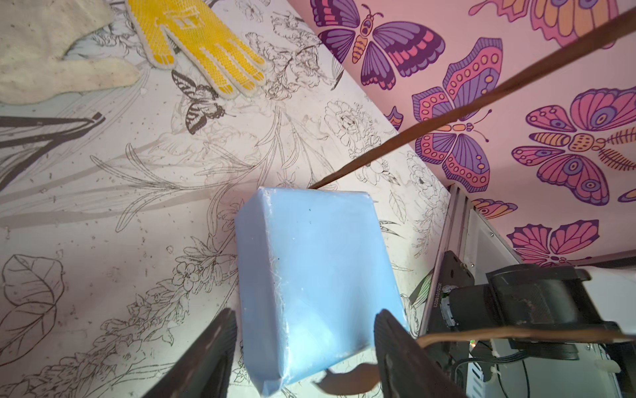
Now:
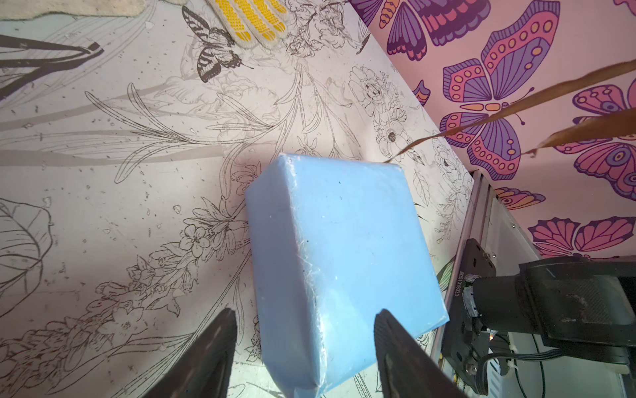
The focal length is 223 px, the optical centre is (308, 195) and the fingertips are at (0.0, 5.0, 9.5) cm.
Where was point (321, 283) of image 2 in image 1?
[288, 293]
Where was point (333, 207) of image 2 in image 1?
[303, 230]
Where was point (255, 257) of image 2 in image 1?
[240, 282]
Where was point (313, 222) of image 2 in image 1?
[284, 243]
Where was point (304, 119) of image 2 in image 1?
[283, 156]
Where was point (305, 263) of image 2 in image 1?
[276, 276]
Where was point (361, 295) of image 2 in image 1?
[325, 303]
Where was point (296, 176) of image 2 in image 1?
[272, 206]
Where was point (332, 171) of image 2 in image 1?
[304, 200]
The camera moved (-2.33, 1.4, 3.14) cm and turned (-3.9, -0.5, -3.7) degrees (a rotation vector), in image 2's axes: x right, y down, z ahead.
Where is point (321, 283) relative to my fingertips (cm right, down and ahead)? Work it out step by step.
Match in image 1: (288, 293)
Lens distortion: small
With the camera's turn undone = (288, 293) rotated by (3.9, 0.5, 3.7) degrees = (285, 274)
Disparity in x = 285 - 321 = -36 px
Pixels from centre = 285 - 308 = -23 px
Depth = (focal length * move right - pixels from centre * move ahead) / disparity = (223 * (-2.33) - (-23) * 3.14) / (-36) = (-519.59 - (-72.22)) / (-36) = -447.37 / (-36) = 12.4 cm
Right of the camera ≈ 0.7 cm
Down from the camera ≈ 4.6 cm
From the fingertips = (right, down, depth) - fingertips = (0.7, 4.6, 12.4) - (0.0, 5.0, 9.5) = (0.7, -0.4, 2.9) cm
Between the fingers? no
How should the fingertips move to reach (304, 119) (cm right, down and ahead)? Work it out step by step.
Match in image 1: (283, 156)
Lens distortion: small, but non-square pixels can throw off triangulation
Depth ≈ 27.9 cm
Right of the camera ≈ -0.5 cm
Down from the camera ≈ -8.9 cm
From the fingertips = (right, down, depth) - fingertips = (-0.5, -8.9, 27.9) - (0.0, 5.0, 9.5) = (-0.5, -13.9, 18.4) cm
Between the fingers? no
